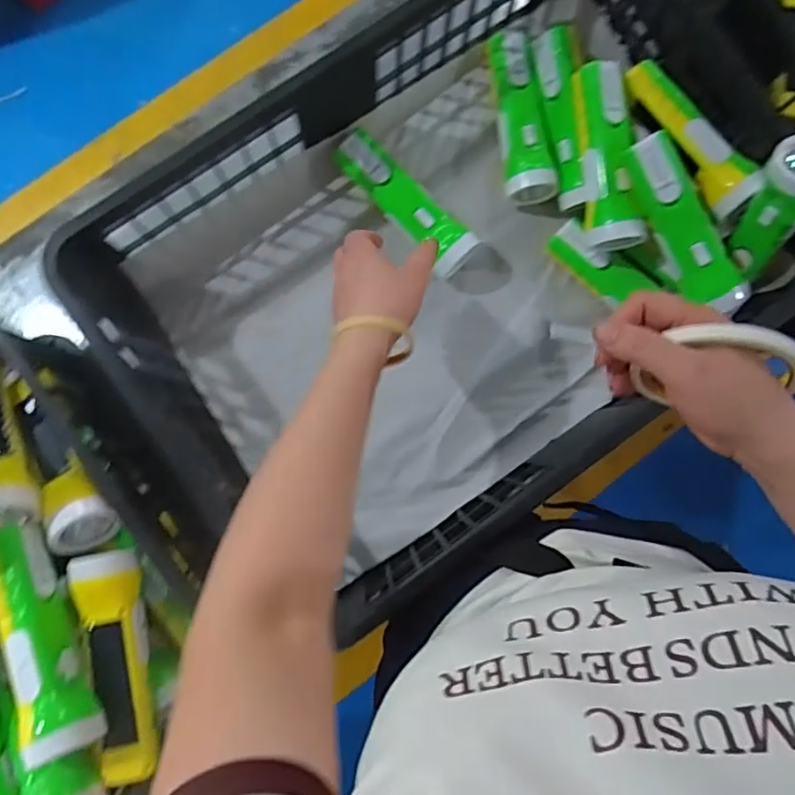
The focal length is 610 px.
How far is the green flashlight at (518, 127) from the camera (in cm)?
62.9
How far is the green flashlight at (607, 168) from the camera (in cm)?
58.3
